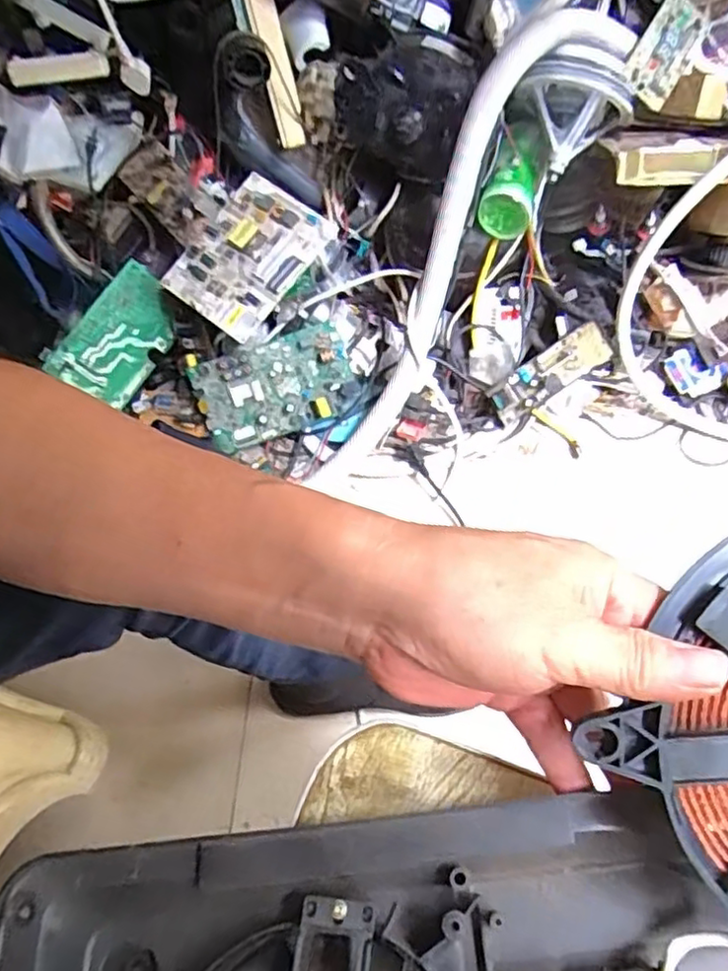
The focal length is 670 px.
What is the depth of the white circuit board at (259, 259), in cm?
86.1
